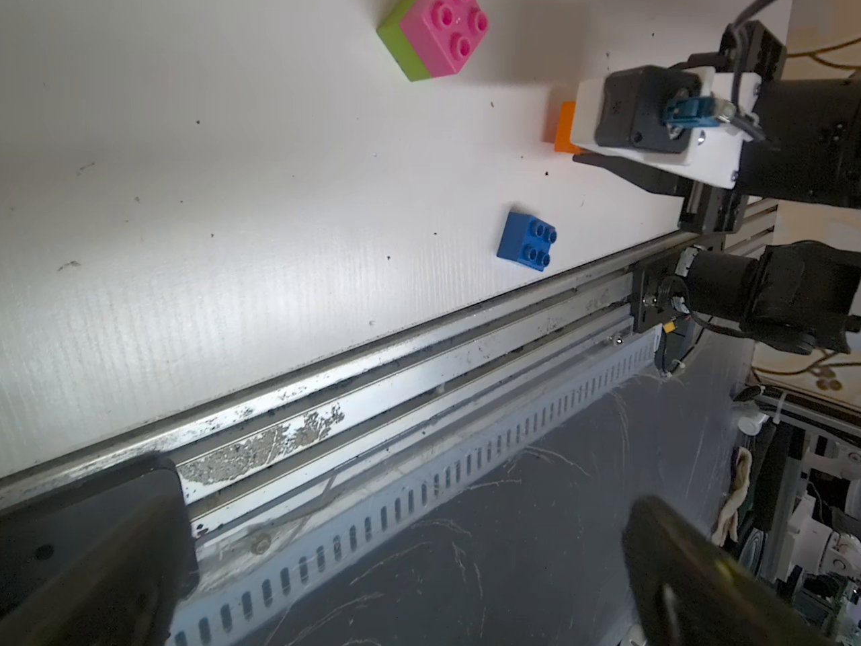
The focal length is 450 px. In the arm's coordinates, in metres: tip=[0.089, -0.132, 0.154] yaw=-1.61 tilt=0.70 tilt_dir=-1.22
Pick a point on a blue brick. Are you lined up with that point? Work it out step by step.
Blue brick: at (527, 235)
Going straight down, the gripper lands at: (209, 324)
Gap right in the picture ≈ 0.199 m
Gap up in the picture ≈ 0.021 m
Picture right, in the arm's axes = (cos(yaw), sin(yaw)) = (cos(-1.61), sin(-1.61)) = (-0.039, -0.999)
Picture up, in the arm's axes = (-sin(yaw), cos(yaw)) = (0.999, -0.039)
Move = gap right * picture right + gap up * picture up = 0.199 * (-0.039, -0.999) + 0.021 * (0.999, -0.039) = (0.013, -0.200) m
Goal = tip + move = (0.089, -0.132) + (0.013, -0.200) = (0.102, -0.332) m
Length of the move = sqrt(0.013^2 + (-0.200)^2) = 0.200 m
Lined up (within 0.02 m)? 0.200 >= 0.02, so no
